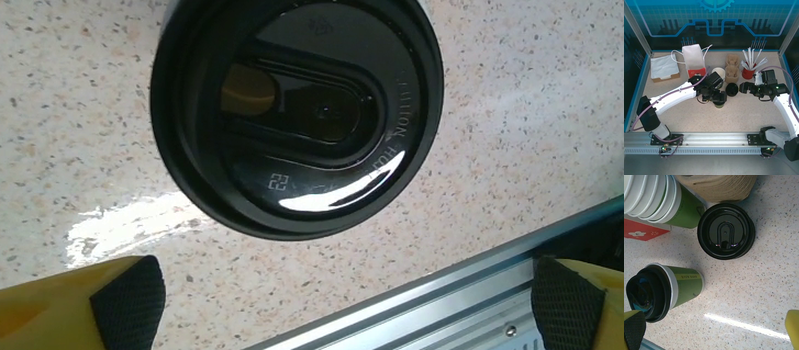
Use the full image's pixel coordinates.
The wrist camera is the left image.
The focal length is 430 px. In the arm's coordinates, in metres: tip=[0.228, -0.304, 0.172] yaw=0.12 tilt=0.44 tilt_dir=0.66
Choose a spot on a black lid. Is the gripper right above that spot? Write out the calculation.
Black lid: at (299, 90)
Where the gripper would land: (303, 211)
Offset right in the image ≈ 0.000 m
Offset up in the image ≈ 0.036 m
Image right, in the arm's axes = (cos(yaw), sin(yaw)) = (cos(0.12), sin(0.12)) = (0.993, 0.120)
Image up, in the arm's axes = (-sin(yaw), cos(yaw)) = (-0.120, 0.993)
Move = offset right × image right + offset up × image up = 0.000 × (0.993, 0.120) + 0.036 × (-0.120, 0.993) = (-0.004, 0.036) m
New position = tip + move = (0.228, -0.304) + (-0.004, 0.036) = (0.224, -0.268) m
Length of the move = √((-0.004)² + 0.036²) = 0.036 m
Lined up (within 0.02 m)? 0.036 ≥ 0.02, so no
